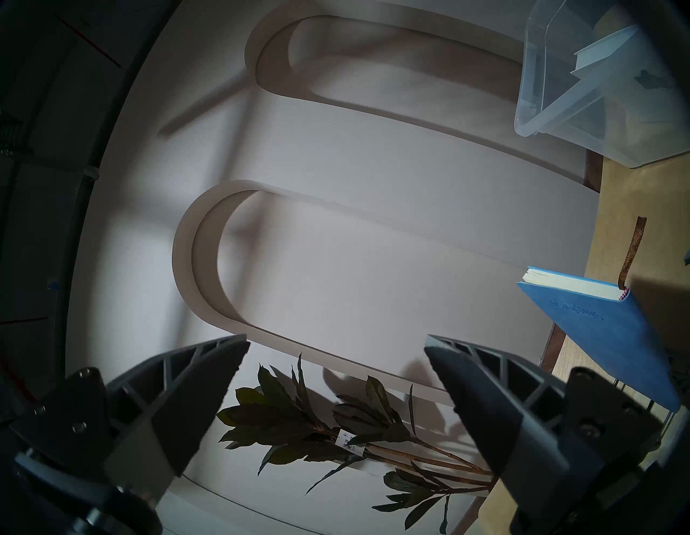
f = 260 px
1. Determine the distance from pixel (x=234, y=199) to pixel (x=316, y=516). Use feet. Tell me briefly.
The vector from pixel (x=234, y=199) to pixel (x=316, y=516) has a length of 6.9 feet.
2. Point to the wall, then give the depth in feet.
(x=335, y=343), 4.8 feet
